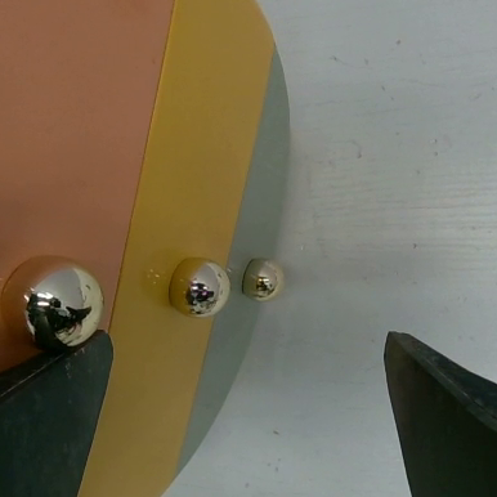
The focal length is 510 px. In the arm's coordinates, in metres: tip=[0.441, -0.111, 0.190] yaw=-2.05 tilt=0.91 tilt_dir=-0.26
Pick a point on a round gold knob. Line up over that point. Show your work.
Round gold knob: pixel (200, 283)
Going straight down, the gripper lands at: (331, 312)
Error right in the image ≈ -0.026 m
Error up in the image ≈ 0.017 m
Image right, in the arm's axes = (cos(yaw), sin(yaw)) = (cos(-2.05), sin(-2.05)) = (-0.461, -0.887)
Image up, in the arm's axes = (-sin(yaw), cos(yaw)) = (0.887, -0.461)
Move = error right · image right + error up · image up = -0.026 · (-0.461, -0.887) + 0.017 · (0.887, -0.461) = (0.027, 0.015) m
New position = tip + move = (0.441, -0.111) + (0.027, 0.015) = (0.468, -0.096) m
Length of the move = √(0.027² + 0.015²) = 0.031 m
Already lined up (within 0.02 m)? 0.031 ≥ 0.02, so no
